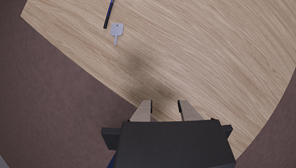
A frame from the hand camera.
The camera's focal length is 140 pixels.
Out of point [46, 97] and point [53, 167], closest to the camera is point [46, 97].
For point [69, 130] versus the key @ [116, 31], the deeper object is point [69, 130].
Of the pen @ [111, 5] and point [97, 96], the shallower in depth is the pen @ [111, 5].
